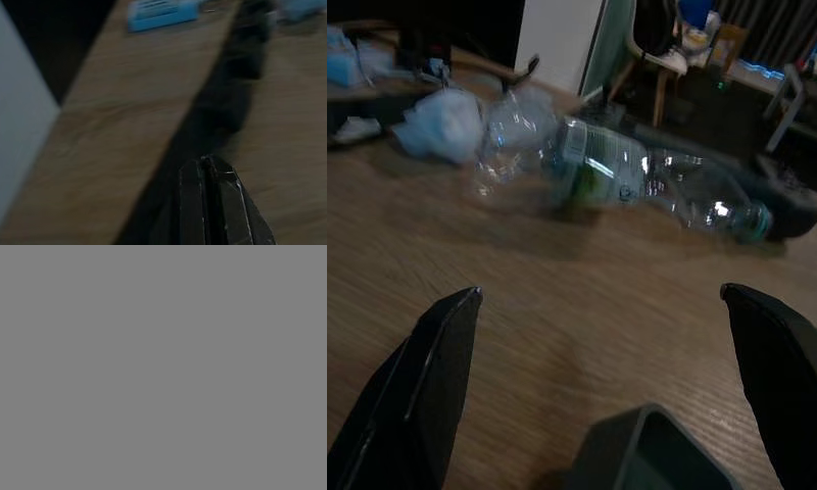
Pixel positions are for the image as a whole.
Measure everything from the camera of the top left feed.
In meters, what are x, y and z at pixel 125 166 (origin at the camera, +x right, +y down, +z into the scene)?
(-0.026, 0.030, 0.221)

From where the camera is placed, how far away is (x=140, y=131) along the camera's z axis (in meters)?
0.248

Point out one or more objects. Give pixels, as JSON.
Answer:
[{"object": "black cable chain", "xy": [240, 76]}]

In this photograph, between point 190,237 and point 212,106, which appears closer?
point 190,237

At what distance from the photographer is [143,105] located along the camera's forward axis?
274mm

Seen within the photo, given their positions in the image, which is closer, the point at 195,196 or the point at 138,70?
the point at 195,196

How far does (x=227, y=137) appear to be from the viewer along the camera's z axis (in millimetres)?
215

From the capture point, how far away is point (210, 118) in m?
0.199

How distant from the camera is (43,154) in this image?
25.1cm

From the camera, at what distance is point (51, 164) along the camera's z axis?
24.1 centimetres

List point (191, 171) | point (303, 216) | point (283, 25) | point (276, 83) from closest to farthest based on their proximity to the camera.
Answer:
point (191, 171), point (303, 216), point (276, 83), point (283, 25)

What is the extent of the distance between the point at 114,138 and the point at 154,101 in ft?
0.166

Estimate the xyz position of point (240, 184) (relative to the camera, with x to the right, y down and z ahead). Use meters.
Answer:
(0.020, 0.016, 0.083)

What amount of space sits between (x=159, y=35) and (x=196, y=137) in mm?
215

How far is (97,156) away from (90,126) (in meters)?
0.040

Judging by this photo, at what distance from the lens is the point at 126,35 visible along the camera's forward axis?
1.305 ft

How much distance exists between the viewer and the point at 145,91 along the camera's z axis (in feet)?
0.951

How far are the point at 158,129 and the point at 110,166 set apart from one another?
46mm
